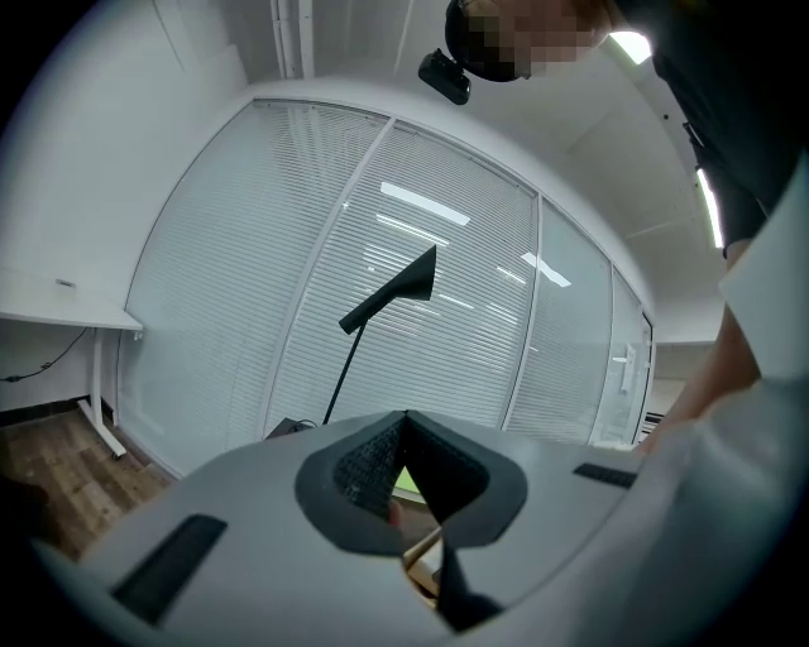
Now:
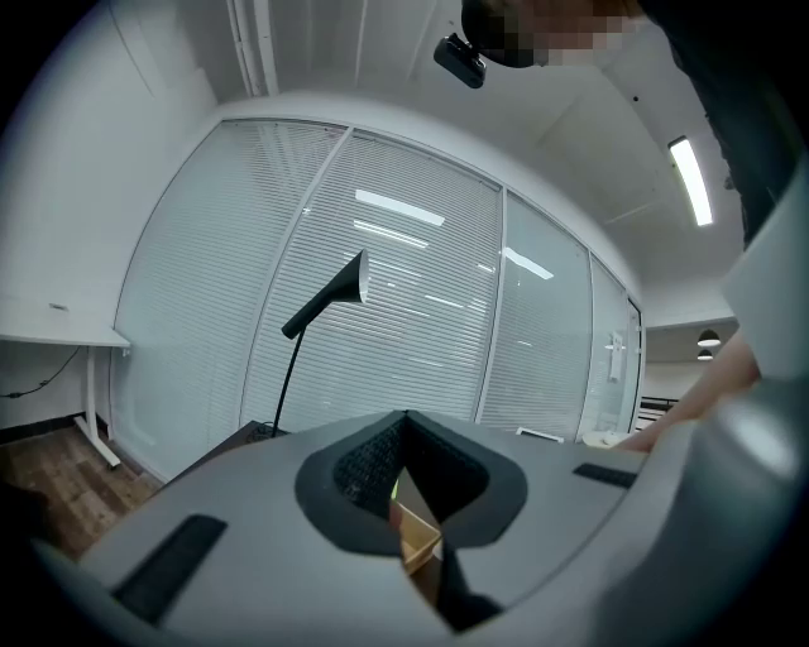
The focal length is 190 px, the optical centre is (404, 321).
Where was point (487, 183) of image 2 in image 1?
[523, 189]
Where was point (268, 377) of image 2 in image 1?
[297, 372]
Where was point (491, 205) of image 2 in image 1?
[526, 211]
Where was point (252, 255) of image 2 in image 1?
[285, 241]
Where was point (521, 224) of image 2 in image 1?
[552, 232]
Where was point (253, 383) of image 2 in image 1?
[279, 377]
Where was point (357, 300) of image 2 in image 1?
[419, 300]
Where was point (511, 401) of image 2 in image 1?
[531, 407]
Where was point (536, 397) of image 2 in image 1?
[553, 404]
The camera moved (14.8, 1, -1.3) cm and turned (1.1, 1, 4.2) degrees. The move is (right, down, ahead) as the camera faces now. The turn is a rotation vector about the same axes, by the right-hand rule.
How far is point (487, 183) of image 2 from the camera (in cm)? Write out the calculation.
Match in image 1: (523, 189)
Lens distortion: too large to triangulate
Depth ≈ 105.8 cm
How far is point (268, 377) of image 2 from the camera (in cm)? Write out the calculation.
Match in image 1: (297, 372)
Lens distortion: too large to triangulate
Depth ≈ 68.2 cm
